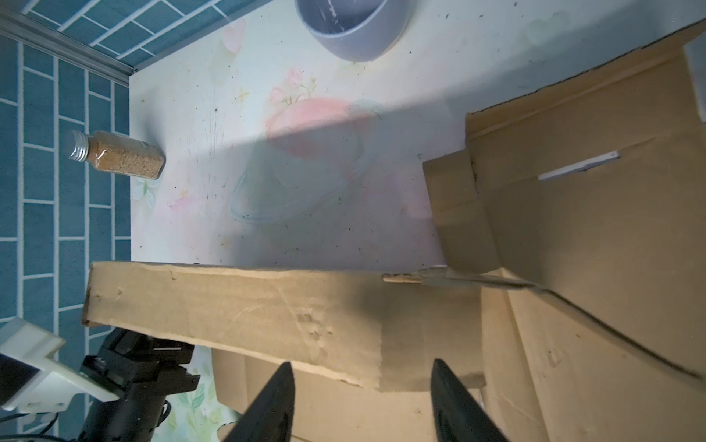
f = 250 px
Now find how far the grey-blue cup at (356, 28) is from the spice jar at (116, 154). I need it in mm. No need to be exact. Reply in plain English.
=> Estimated: 441 mm.
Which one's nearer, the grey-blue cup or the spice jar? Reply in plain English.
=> It's the grey-blue cup.
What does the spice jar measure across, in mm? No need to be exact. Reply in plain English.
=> It's about 60 mm across.
